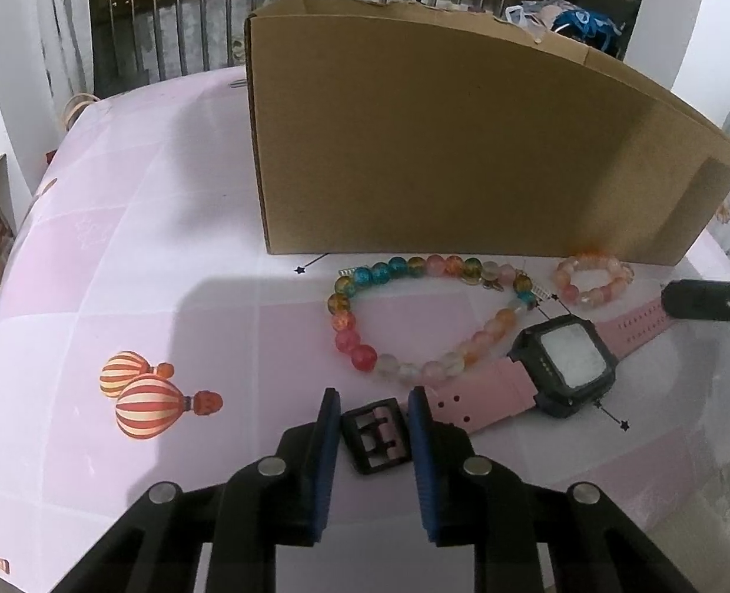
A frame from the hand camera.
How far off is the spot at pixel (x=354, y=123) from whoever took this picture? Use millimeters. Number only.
128

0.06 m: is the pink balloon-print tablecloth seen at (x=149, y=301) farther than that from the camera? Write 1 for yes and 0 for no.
1

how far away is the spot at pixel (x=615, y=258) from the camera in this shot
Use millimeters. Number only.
196

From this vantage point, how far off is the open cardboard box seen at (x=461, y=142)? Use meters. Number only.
0.136

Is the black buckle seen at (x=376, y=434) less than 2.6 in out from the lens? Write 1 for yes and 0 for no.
0

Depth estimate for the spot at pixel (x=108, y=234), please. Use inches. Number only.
7.3

